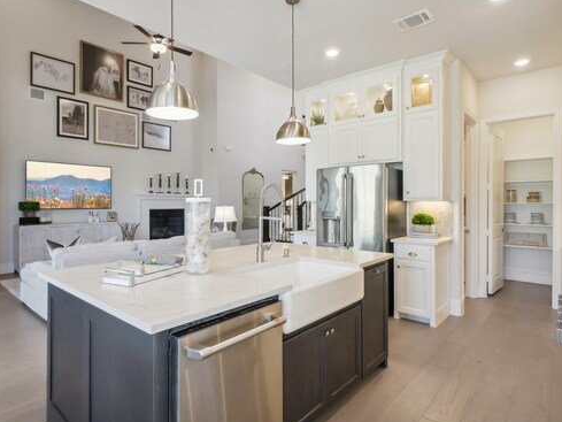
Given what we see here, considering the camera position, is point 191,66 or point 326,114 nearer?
point 326,114

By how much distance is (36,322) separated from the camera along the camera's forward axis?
11.4 feet

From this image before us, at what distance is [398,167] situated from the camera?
14.2 ft

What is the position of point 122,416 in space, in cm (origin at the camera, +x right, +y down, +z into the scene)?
(-62, 80, 129)

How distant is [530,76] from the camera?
4642mm

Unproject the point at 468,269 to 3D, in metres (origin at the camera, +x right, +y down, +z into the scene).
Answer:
(2.57, 0.81, 4.99)

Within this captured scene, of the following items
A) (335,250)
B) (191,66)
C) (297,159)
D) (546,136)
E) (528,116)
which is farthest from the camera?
(297,159)

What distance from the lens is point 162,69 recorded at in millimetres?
8164

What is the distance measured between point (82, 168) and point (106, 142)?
0.79 meters

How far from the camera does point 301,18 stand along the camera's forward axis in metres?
3.14

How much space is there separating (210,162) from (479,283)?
635 cm

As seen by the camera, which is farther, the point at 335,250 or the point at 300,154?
the point at 300,154

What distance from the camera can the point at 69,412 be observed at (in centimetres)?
166

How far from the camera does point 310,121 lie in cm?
501

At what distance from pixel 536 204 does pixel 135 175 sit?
768 centimetres

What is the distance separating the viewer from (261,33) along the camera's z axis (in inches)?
134

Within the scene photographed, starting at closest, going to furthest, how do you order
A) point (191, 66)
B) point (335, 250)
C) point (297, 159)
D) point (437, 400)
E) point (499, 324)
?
point (437, 400)
point (335, 250)
point (499, 324)
point (191, 66)
point (297, 159)

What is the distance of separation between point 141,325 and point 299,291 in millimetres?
848

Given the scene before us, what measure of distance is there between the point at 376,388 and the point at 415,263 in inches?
68.6

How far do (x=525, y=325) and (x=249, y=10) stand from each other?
419 cm

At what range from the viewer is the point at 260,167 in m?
9.75

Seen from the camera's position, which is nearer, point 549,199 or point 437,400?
point 437,400

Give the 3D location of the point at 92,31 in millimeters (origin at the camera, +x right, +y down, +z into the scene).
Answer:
(-4018, -3816, 6897)
